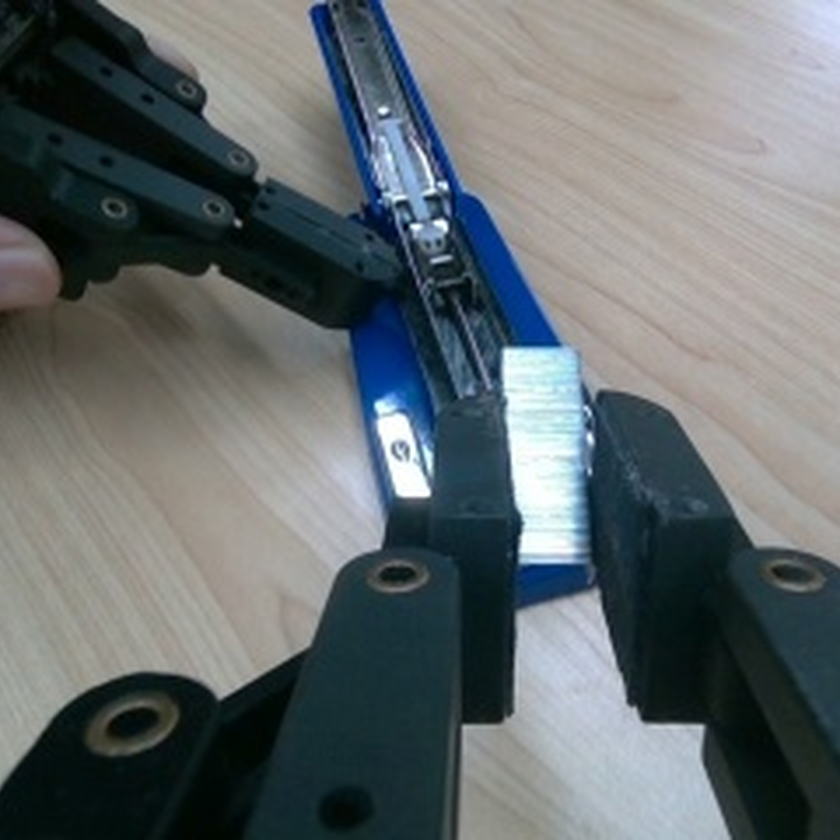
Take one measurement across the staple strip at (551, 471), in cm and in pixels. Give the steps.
Actual span ≈ 2.8 cm
Edge pixels: (540, 348), (560, 564)
Span in pixels = √((560 − 540)² + (564 − 348)²) = 217 px
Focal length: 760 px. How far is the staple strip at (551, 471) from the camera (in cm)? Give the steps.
Distance = focal length × actual span / span in pixels = 760 × 2.8 / 217 = 9.8 cm
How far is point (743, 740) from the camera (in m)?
0.066
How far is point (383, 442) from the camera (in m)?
0.185
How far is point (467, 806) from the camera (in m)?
0.148
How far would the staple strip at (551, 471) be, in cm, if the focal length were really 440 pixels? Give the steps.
Distance = focal length × actual span / span in pixels = 440 × 2.8 / 217 = 5.7 cm
